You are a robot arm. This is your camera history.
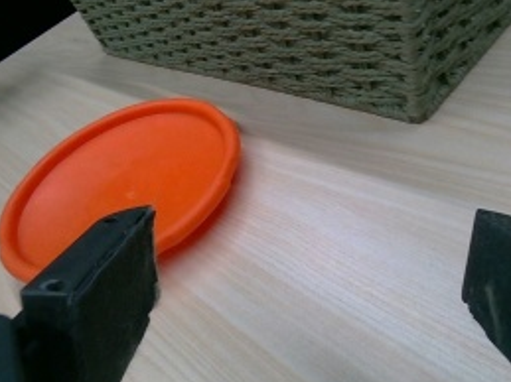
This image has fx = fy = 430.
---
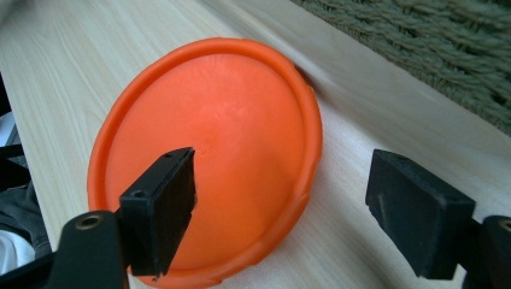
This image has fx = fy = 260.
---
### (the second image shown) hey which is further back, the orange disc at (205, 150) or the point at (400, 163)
The orange disc at (205, 150).

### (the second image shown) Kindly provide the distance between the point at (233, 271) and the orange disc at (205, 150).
7.4 cm.

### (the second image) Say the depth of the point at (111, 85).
22.8 cm.

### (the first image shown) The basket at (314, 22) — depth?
22.8 cm.

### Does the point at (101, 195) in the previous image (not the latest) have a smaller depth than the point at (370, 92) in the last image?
No.

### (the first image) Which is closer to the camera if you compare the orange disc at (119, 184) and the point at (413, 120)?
The point at (413, 120).

